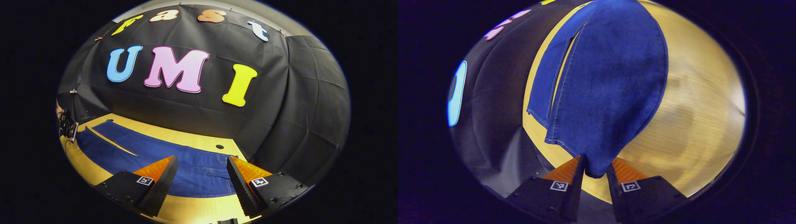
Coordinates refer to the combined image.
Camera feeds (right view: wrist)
Q1. Compute the depth of point (589, 184) in camera coordinates. Use centimetres. No need to be exact. Digits only.
A1. 17

Q2. Work out how far the jeans at (630, 78) is from the camera's viewpoint. Use centimetres. No need to be exact. Digits only.
A2. 11

Q3. Does the camera see point (582, 156) at a greater distance than point (676, 146)? Yes or no?
A3. yes

Q4. What's the distance to point (597, 166) from the camera position (centimetres)? No need to be exact. Digits only.
A4. 13

Q5. Compute the depth of point (590, 167) in camera coordinates. Use centimetres. No need to be exact. Digits only.
A5. 13

Q6. I'd like to know the distance between point (589, 184) and the jeans at (630, 78). Use centimetres. No need to be exact. Digits only.
A6. 24

Q7. For point (542, 127) and point (612, 138), how much farther from the camera is the first (centimetres)? No need to be exact. Digits only.
A7. 15

